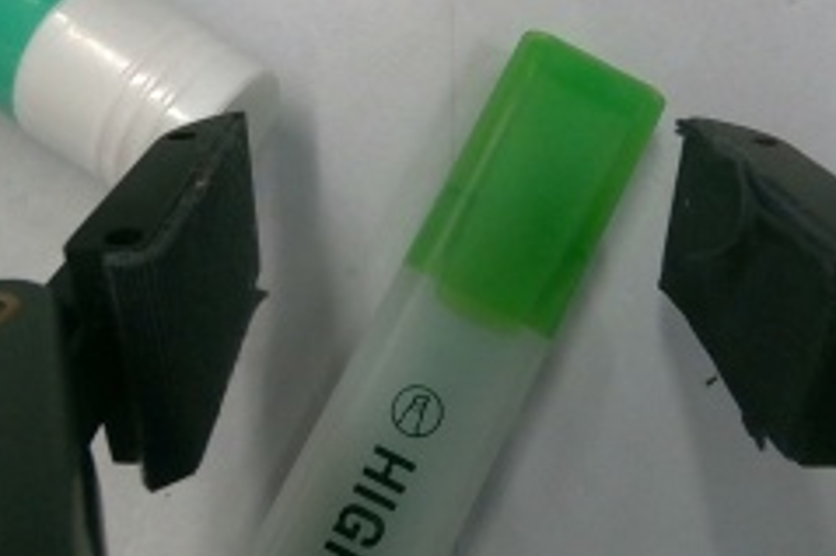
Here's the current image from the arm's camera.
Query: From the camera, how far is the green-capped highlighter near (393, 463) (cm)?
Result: ~10 cm.
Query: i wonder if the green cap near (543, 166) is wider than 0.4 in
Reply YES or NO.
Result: YES.
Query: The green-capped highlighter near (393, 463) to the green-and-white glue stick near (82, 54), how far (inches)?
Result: ~3 in.
